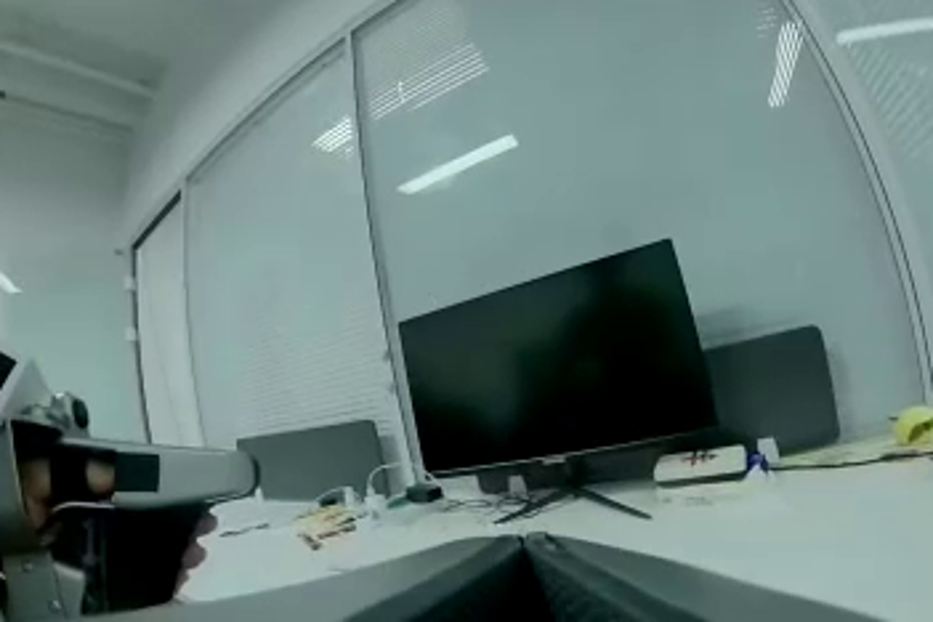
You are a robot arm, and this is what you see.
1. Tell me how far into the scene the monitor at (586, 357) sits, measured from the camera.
750 mm.
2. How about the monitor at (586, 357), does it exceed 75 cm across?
No.
